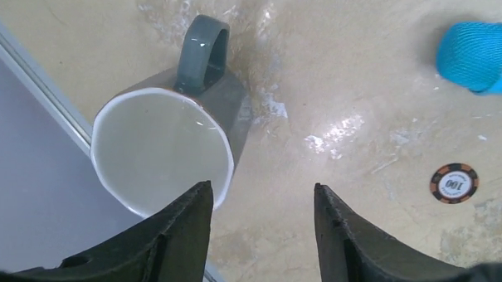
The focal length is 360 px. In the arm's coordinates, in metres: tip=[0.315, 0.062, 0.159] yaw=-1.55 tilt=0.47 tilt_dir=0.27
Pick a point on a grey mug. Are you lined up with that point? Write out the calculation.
Grey mug: at (173, 129)
Going straight down, the gripper lands at: (294, 91)
Offset right in the picture ≈ -0.055 m
Offset up in the picture ≈ 0.007 m (measured parallel to the ground, though from here the point appears below the landing spot)
Picture right, in the arm's axes = (cos(yaw), sin(yaw)) = (cos(-1.55), sin(-1.55)) = (0.021, -1.000)
Picture up, in the arm's axes = (-sin(yaw), cos(yaw)) = (1.000, 0.021)
Move = offset right × picture right + offset up × picture up = -0.055 × (0.021, -1.000) + 0.007 × (1.000, 0.021) = (0.006, 0.055) m
New position = tip + move = (0.315, 0.062) + (0.006, 0.055) = (0.321, 0.117) m
Length of the move = √(0.006² + 0.055²) = 0.055 m
Lined up (within 0.02 m)? 0.055 ≥ 0.02, so no
